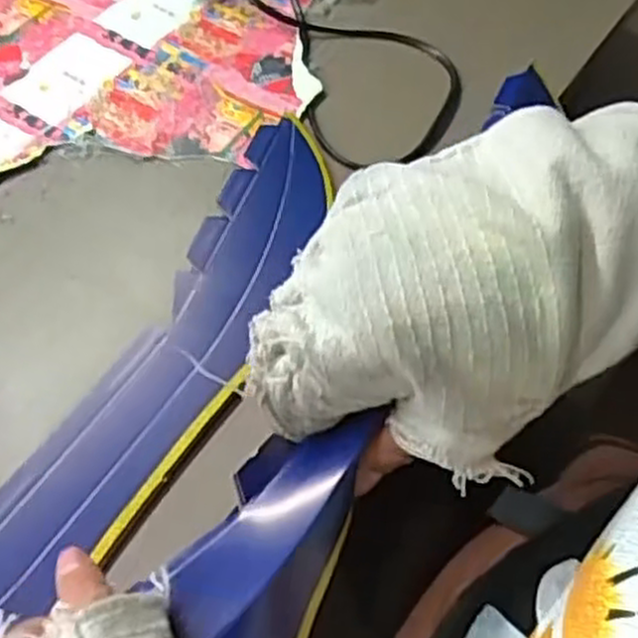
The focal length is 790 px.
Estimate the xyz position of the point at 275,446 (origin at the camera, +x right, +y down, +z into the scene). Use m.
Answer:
(-0.016, 0.045, 0.280)

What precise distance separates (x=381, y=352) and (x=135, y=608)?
4.24 inches

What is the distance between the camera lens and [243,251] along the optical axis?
41.5 cm

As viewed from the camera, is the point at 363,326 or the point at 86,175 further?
the point at 86,175

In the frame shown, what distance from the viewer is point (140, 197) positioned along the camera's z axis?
44.7cm

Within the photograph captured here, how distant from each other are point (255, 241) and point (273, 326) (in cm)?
15.0

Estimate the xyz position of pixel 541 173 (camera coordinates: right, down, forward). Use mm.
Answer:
(76, -50, 273)

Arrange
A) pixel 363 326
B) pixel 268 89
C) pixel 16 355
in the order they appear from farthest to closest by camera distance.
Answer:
pixel 268 89
pixel 16 355
pixel 363 326

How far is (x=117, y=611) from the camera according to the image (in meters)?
0.23

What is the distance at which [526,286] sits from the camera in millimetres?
261

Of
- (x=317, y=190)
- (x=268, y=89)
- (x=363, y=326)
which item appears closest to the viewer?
(x=363, y=326)

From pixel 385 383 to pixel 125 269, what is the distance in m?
0.21

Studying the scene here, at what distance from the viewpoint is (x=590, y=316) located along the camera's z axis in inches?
10.68

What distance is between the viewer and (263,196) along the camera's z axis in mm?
432

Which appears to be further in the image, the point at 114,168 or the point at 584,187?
the point at 114,168

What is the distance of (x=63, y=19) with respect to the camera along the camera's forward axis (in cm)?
52.3

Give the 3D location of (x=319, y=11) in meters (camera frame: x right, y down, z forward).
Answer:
(0.000, -0.207, 0.528)

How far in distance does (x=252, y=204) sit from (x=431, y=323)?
201 mm

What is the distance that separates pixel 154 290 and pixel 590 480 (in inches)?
11.81

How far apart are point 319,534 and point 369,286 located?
0.09 metres

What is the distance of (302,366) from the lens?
26.3 cm

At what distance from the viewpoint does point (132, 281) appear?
1.361 ft

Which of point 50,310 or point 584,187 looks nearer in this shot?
point 584,187
